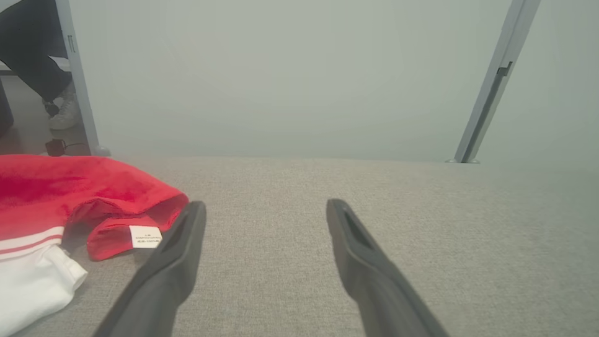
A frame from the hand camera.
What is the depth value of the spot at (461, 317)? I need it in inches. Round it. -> 10 inches.
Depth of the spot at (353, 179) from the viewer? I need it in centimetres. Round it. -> 43 centimetres.
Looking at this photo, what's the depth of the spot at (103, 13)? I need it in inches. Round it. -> 24 inches.
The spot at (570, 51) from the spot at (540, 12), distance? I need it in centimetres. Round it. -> 14 centimetres.
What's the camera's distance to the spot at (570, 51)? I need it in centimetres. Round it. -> 78 centimetres.
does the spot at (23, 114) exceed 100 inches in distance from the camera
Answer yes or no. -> No.
